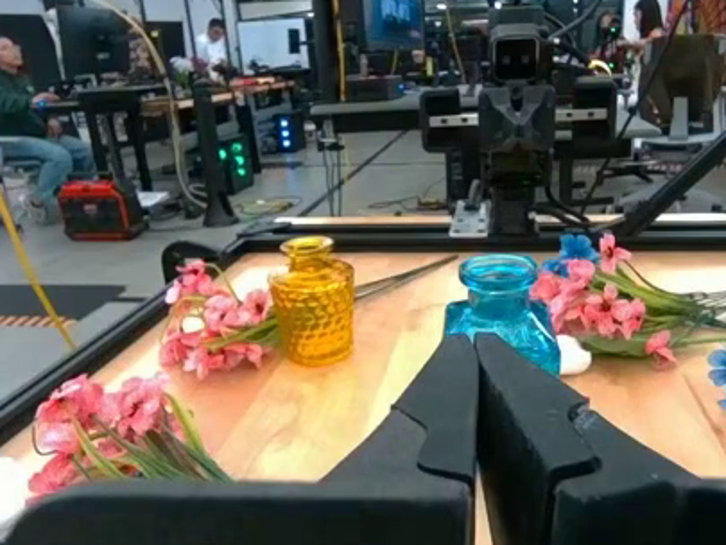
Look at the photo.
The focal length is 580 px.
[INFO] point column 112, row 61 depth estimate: 170.8 in
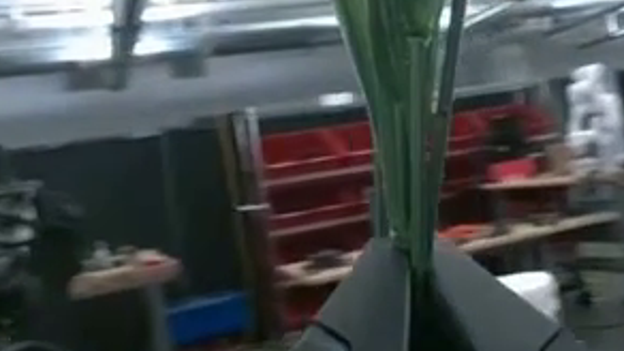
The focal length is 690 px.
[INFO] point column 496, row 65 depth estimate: 206.4 in
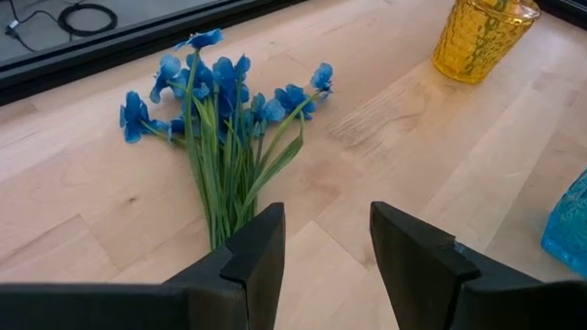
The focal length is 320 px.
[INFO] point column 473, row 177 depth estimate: 9.8 in
